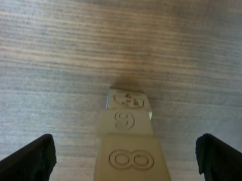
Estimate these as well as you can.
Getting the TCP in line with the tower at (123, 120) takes 0.003 meters to the left and 0.003 meters up.
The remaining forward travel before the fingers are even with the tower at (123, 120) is 0.016 meters.
